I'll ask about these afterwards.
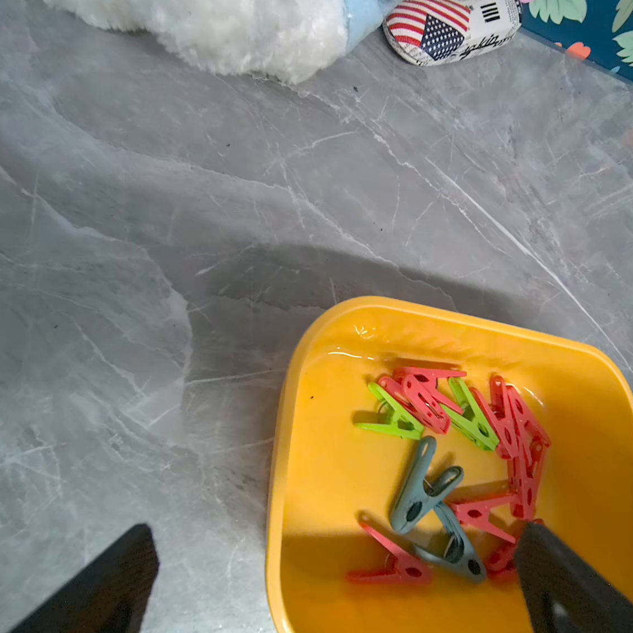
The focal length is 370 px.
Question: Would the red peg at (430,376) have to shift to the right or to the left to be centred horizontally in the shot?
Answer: left

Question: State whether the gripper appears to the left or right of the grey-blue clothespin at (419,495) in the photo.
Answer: left

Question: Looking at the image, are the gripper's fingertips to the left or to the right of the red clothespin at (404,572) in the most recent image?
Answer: left

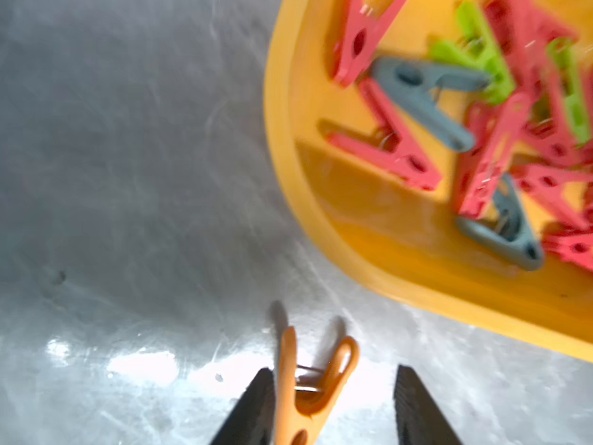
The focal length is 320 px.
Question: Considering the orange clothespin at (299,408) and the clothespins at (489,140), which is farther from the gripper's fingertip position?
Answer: the clothespins

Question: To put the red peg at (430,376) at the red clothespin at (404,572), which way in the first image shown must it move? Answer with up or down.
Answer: down

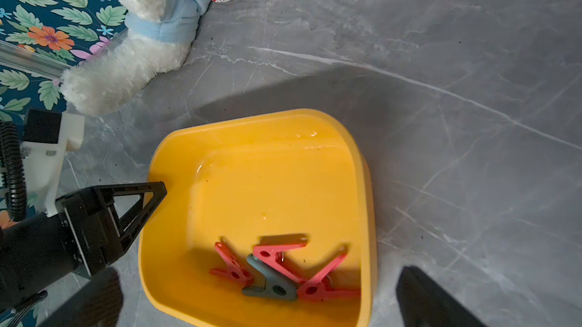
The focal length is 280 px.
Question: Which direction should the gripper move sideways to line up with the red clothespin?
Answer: left

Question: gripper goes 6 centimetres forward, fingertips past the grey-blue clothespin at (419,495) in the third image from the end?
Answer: no

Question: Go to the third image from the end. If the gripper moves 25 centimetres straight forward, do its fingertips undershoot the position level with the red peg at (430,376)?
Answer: no

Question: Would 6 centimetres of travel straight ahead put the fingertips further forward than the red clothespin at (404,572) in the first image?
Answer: no

